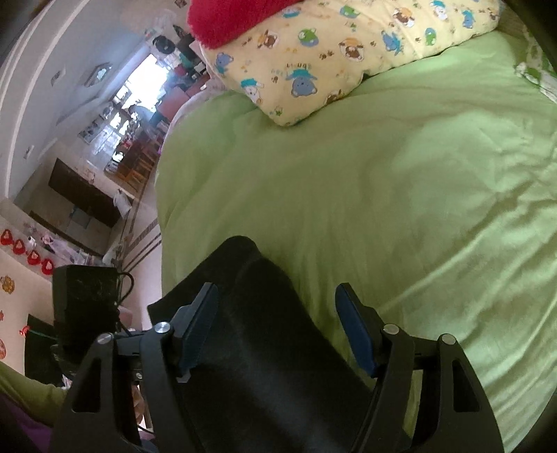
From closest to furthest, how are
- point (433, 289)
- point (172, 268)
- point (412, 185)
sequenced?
point (433, 289) → point (412, 185) → point (172, 268)

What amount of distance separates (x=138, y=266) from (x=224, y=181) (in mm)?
2521

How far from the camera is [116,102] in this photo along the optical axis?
2.812 metres

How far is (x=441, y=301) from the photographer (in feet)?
0.317

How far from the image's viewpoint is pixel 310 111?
0.739ft

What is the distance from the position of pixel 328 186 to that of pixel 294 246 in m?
0.058

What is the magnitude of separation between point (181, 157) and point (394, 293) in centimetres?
33.7

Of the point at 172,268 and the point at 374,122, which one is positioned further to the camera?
the point at 172,268

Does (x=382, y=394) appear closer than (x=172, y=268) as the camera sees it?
Yes

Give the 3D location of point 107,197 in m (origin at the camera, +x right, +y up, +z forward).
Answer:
(-3.340, 0.639, 3.212)

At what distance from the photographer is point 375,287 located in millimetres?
125

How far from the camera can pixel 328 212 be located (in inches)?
6.55

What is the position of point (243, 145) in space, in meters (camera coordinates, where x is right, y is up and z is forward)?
(-0.045, 0.110, 0.265)

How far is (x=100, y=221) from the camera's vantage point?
10.804 ft

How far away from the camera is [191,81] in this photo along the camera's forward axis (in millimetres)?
1763

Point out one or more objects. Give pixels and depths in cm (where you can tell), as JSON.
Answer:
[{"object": "pants", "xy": [264, 348]}, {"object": "room floor", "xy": [139, 208], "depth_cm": 300.6}]

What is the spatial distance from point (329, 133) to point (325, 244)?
0.121 m

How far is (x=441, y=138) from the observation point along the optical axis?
0.128 m
